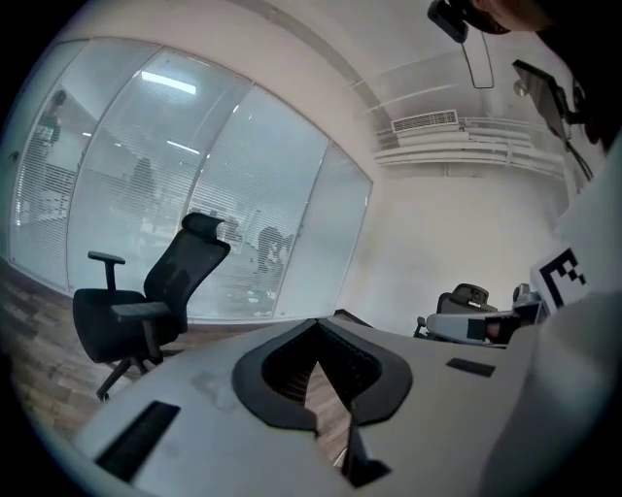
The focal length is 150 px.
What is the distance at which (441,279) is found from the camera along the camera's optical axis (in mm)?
1499

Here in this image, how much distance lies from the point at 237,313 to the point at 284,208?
116.8 cm

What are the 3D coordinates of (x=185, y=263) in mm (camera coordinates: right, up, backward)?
(-790, -96, -734)

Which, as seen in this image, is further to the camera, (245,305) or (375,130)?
(375,130)

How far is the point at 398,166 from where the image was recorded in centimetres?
223.8

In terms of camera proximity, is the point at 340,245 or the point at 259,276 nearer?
the point at 259,276

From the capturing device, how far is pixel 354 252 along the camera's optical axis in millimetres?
2277

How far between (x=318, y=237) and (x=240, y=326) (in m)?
1.322

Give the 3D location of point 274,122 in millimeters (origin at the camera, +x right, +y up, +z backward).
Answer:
(-375, 1216, -1139)

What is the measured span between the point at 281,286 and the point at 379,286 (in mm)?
1463

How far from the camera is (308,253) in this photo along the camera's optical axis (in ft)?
5.665

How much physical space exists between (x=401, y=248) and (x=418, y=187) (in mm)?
1034

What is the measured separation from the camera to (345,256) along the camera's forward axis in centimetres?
217.2

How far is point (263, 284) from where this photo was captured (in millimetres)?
1451

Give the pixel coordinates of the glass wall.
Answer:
(194, 194)

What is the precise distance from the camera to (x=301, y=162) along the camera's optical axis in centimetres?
141.7

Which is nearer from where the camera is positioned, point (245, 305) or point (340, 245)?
point (245, 305)

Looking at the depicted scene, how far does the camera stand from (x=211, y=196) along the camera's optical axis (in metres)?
1.004
